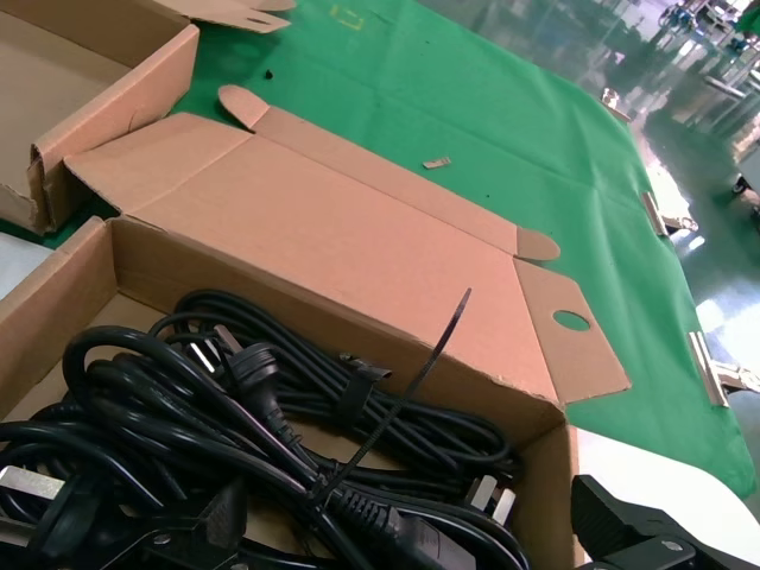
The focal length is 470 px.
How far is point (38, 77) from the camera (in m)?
0.309
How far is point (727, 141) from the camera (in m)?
3.945
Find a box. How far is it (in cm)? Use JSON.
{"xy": [283, 216], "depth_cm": 27.4}
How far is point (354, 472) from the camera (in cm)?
21.3
